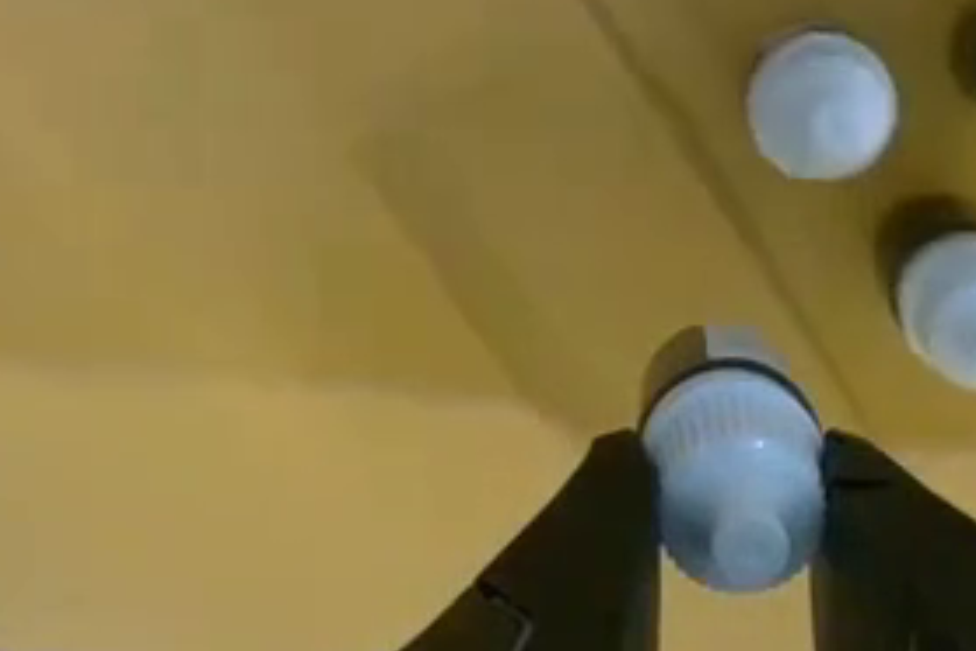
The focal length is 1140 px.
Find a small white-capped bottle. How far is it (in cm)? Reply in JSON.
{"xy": [827, 96], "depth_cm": 13.2}
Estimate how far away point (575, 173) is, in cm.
17.7
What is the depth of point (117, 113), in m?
0.179
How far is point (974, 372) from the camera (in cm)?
15.1
